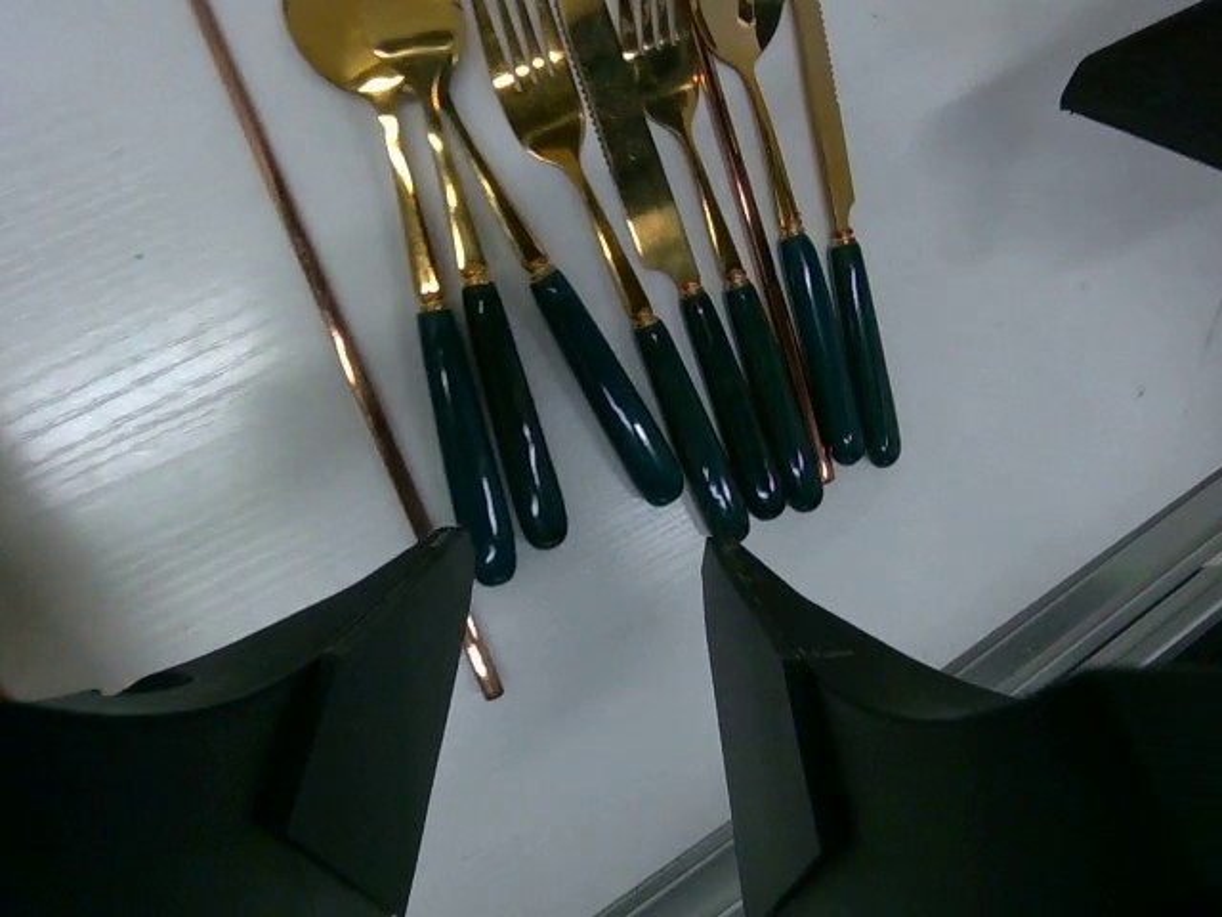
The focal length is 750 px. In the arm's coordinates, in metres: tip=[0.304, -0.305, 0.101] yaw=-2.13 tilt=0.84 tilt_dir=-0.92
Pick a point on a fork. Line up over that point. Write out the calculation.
Fork: at (659, 48)
Going straight down, the gripper lands at: (495, 493)
Offset right in the picture ≈ 0.051 m
Offset up in the picture ≈ 0.132 m
Picture right, in the arm's axes = (cos(yaw), sin(yaw)) = (cos(-2.13), sin(-2.13)) = (-0.531, -0.848)
Picture up, in the arm's axes = (-sin(yaw), cos(yaw)) = (0.848, -0.531)
Move = offset right × picture right + offset up × picture up = 0.051 × (-0.531, -0.848) + 0.132 × (0.848, -0.531) = (0.085, -0.113) m
Goal = tip + move = (0.304, -0.305) + (0.085, -0.113) = (0.389, -0.418) m
Distance to move = √(0.085² + (-0.113)²) = 0.141 m
Lined up before moving (within 0.02 m)? 0.141 ≥ 0.02, so no
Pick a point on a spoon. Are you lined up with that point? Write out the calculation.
Spoon: at (325, 27)
Going straight down, the gripper lands at: (495, 493)
Offset right in the picture ≈ -0.044 m
Offset up in the picture ≈ 0.121 m
Picture right, in the arm's axes = (cos(yaw), sin(yaw)) = (cos(-2.13), sin(-2.13)) = (-0.531, -0.848)
Picture up, in the arm's axes = (-sin(yaw), cos(yaw)) = (0.848, -0.531)
Move = offset right × picture right + offset up × picture up = -0.044 × (-0.531, -0.848) + 0.121 × (0.848, -0.531) = (0.126, -0.027) m
Goal = tip + move = (0.304, -0.305) + (0.126, -0.027) = (0.430, -0.332) m
Distance to move = √(0.126² + (-0.027)²) = 0.129 m
Lined up (within 0.02 m)? 0.129 ≥ 0.02, so no
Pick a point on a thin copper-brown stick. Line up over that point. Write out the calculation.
Thin copper-brown stick: at (482, 663)
Going straight down, the gripper lands at: (495, 493)
Offset right in the picture ≈ -0.003 m
Offset up in the picture ≈ -0.056 m
Picture right, in the arm's axes = (cos(yaw), sin(yaw)) = (cos(-2.13), sin(-2.13)) = (-0.531, -0.848)
Picture up, in the arm's axes = (-sin(yaw), cos(yaw)) = (0.848, -0.531)
Move = offset right × picture right + offset up × picture up = -0.003 × (-0.531, -0.848) + (-0.056) × (0.848, -0.531) = (-0.046, 0.032) m
Goal = tip + move = (0.304, -0.305) + (-0.046, 0.032) = (0.258, -0.273) m
Distance to move = √((-0.046)² + 0.032²) = 0.056 m
Lined up before moving (within 0.02 m)? 0.056 ≥ 0.02, so no
